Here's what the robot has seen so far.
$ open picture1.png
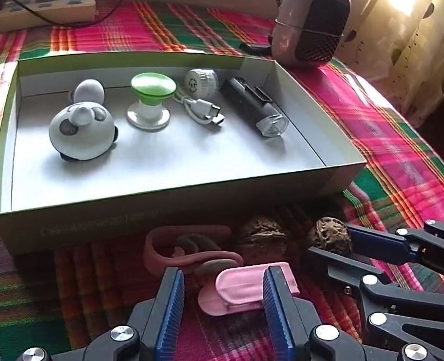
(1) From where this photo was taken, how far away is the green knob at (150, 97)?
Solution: Approx. 19.3cm
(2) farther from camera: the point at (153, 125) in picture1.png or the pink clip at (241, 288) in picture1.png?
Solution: The point at (153, 125) in picture1.png
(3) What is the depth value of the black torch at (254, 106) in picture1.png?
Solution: Approx. 24.3cm
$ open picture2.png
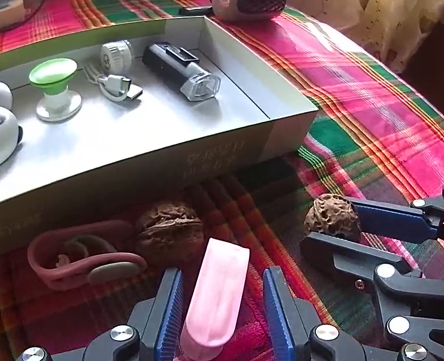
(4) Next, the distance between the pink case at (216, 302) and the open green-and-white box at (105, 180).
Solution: Approx. 6.6cm
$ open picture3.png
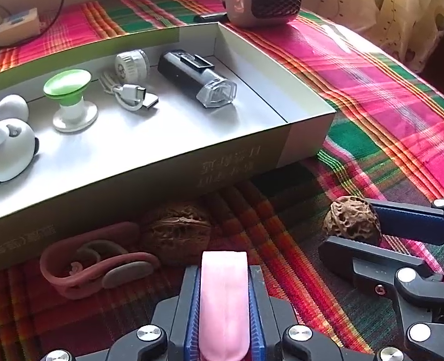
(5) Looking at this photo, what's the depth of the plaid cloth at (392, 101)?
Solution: Approx. 26.2cm
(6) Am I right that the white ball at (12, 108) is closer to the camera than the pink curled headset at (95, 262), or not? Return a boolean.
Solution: False
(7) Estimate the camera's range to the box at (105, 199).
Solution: Approx. 11.9cm
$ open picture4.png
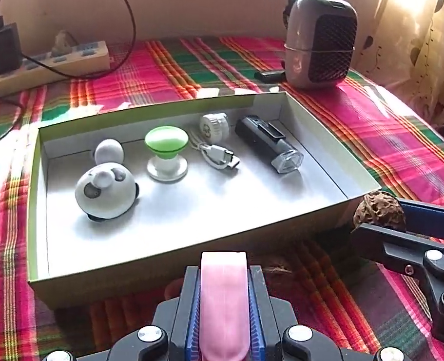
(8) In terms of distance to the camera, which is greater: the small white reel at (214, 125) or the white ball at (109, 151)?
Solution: The small white reel
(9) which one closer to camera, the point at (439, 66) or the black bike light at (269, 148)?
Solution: The black bike light at (269, 148)
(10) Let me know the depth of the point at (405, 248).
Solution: Approx. 11.9cm
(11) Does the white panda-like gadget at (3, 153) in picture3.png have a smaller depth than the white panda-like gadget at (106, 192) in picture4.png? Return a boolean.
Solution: True
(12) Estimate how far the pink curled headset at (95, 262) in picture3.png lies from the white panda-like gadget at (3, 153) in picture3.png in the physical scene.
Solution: Approx. 9.7cm
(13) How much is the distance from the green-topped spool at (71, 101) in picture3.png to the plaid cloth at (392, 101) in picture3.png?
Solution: Approx. 28.4cm
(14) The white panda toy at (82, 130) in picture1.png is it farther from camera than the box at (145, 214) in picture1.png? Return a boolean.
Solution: True
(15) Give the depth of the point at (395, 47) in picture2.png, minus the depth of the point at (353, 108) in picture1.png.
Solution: 31.9cm
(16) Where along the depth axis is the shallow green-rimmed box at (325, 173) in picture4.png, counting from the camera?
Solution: Approx. 26.3cm
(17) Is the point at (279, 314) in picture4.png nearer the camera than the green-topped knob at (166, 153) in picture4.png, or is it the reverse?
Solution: The point at (279, 314) in picture4.png
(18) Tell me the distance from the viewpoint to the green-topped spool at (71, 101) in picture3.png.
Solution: Approx. 17.1cm
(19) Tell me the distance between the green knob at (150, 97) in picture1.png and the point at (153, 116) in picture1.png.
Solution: Approx. 2.4cm
